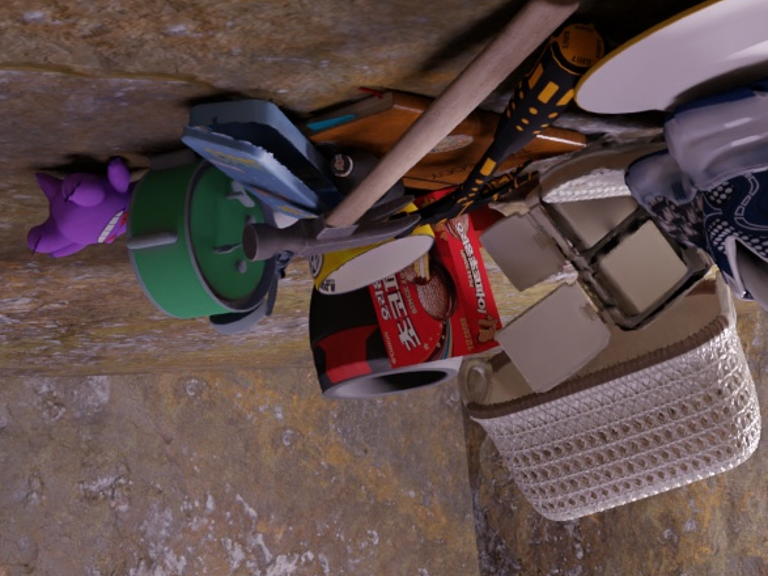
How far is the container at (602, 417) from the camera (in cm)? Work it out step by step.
Opposite edges: (465, 410), (736, 317)
Physical span ≈ 24.8 cm
Apparent span = sqrt((736 - 465)^2 + (410 - 317)^2) = 287 px
Focal length ≈ 1200 px
Depth = focal length * physical span / apparent span = 1200 * 24.8 / 287 = 103.7 cm
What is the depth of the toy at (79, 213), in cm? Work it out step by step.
Opposite edges: (29, 231), (125, 231)
Physical span ≈ 7.4 cm
Apparent span = 125 - 29 = 96 px
Depth = focal length * physical span / apparent span = 1200 * 7.4 / 96 = 92.5 cm
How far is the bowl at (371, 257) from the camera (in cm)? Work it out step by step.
Opposite edges: (312, 277), (433, 241)
Physical span ≈ 11.5 cm
Apparent span = sqrt((433 - 312)^2 + (277 - 241)^2) = 126 px
Depth = focal length * physical span / apparent span = 1200 * 11.5 / 126 = 109.5 cm
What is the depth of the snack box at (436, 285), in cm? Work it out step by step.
Opposite edges: (441, 223), (440, 360)
Physical span ≈ 13.2 cm
Apparent span = sqrt((441 - 440)^2 + (360 - 223)^2) = 137 px
Depth = focal length * physical span / apparent span = 1200 * 13.2 / 137 = 115.6 cm
